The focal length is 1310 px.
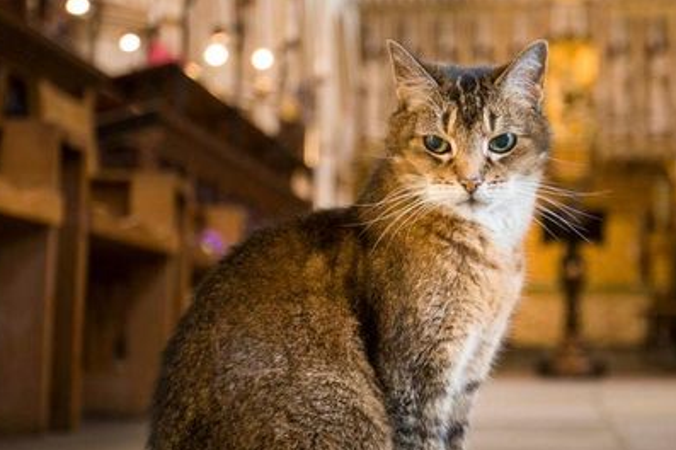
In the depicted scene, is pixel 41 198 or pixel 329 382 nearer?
pixel 329 382

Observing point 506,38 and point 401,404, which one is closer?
point 401,404

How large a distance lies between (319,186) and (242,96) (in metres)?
6.01

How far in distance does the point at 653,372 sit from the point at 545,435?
1154cm

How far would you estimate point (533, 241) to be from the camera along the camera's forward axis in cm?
2141

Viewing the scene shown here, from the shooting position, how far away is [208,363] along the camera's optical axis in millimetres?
1724

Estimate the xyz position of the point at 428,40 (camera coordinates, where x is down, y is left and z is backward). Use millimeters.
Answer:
(-3332, -1624, -23466)

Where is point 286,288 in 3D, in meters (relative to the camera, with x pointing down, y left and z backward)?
(0.09, 0.07, -1.79)

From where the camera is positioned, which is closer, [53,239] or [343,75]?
[53,239]

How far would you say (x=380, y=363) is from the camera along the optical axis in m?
1.76

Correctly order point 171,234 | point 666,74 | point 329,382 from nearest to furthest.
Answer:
point 329,382, point 171,234, point 666,74

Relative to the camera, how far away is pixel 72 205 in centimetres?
488

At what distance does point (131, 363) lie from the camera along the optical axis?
5940 millimetres

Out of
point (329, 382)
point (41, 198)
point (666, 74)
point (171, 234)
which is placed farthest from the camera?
point (666, 74)

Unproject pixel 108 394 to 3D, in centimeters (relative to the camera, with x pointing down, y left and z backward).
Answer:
(75, 101, -594)

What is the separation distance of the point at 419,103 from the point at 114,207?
432 cm

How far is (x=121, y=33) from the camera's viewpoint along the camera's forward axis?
13.4 metres

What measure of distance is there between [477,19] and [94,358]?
18.0 m

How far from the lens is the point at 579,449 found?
4.41 m

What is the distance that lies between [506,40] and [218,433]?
22232 mm

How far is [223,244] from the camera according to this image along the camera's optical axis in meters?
7.42

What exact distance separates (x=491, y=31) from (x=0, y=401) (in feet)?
64.1

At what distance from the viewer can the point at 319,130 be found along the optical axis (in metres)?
20.5
